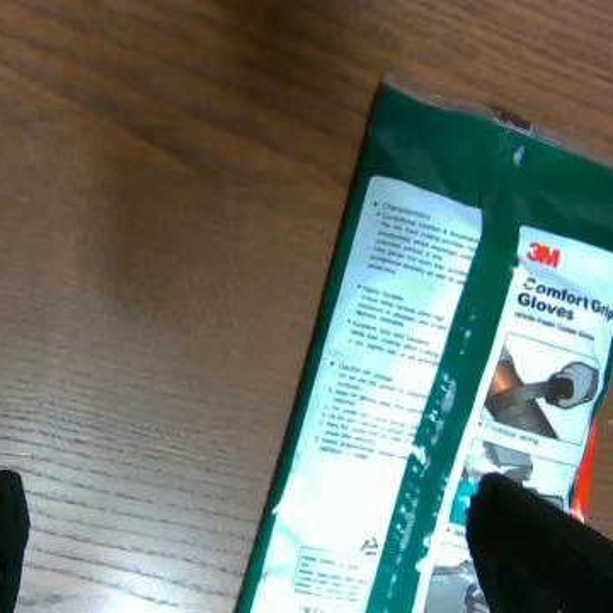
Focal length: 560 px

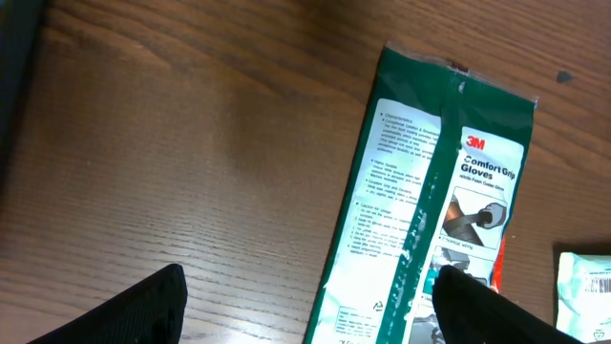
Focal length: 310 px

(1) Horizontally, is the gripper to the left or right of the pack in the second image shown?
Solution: Left
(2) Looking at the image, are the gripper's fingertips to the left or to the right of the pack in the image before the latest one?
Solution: Left
